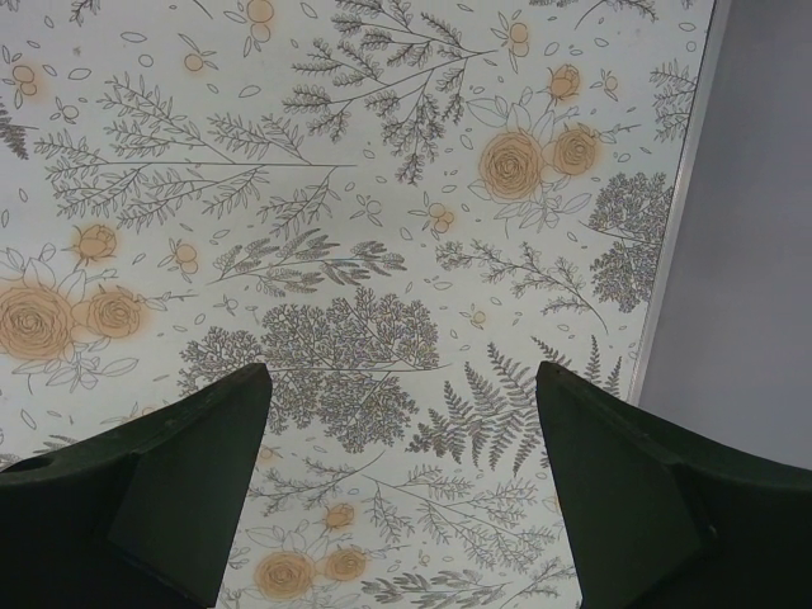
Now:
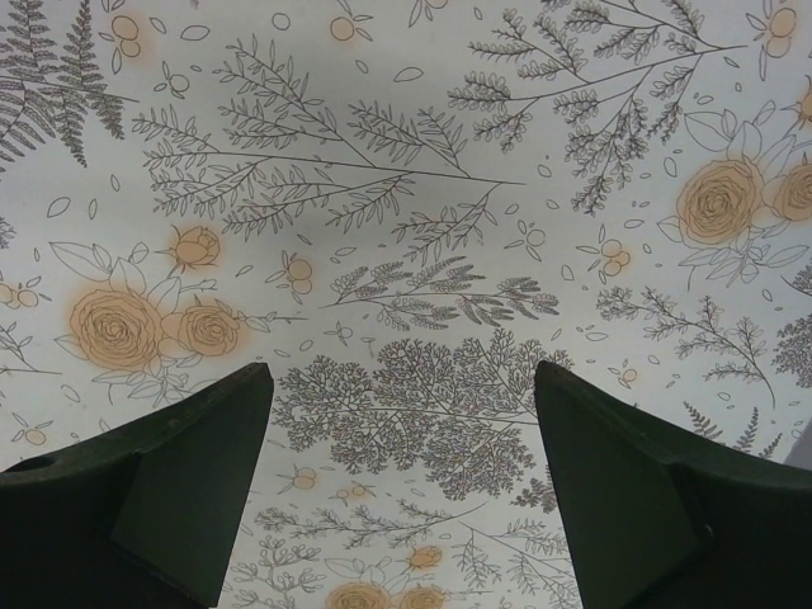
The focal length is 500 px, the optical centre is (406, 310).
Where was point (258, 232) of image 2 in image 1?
[147, 225]
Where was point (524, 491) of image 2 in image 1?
[415, 437]
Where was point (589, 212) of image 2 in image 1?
[411, 183]
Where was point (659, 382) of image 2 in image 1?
[505, 321]
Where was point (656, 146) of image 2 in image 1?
[451, 127]
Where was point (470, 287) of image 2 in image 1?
[328, 254]
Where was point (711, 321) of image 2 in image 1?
[533, 263]
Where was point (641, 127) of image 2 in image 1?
[436, 114]
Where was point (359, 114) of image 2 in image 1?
[216, 124]
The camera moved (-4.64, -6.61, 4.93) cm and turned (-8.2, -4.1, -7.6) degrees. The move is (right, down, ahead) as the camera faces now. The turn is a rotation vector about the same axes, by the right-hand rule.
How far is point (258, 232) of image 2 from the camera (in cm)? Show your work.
Match in image 1: (147, 225)
Lens distortion: small
With the camera's turn undone = (147, 225) rotated by (8.2, 4.1, 7.6) degrees = (200, 121)
Shift in y = 121 - 232 = -111 px
Pixels from centre = 121 - 310 = -189 px
Depth = (focal length × move down - pixels from centre × move ahead) / shift = (500 × (-6.61) - (-189) × 4.93) / (-111) = (-3305 - (-931.77)) / (-111) = -2373.23 / (-111) = 21.4 cm
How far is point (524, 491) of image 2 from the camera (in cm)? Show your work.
Match in image 1: (415, 437)
Lens distortion: small
With the camera's turn undone = (415, 437) rotated by (8.2, 4.1, 7.6) degrees = (438, 366)
Shift in y = 366 - 491 = -125 px
Pixels from centre = 366 - 310 = 56 px
Depth = (focal length × move down - pixels from centre × move ahead) / shift = (500 × (-6.61) - 56 × 4.93) / (-125) = (-3305 - 276.08) / (-125) = -3581.08 / (-125) = 28.6 cm
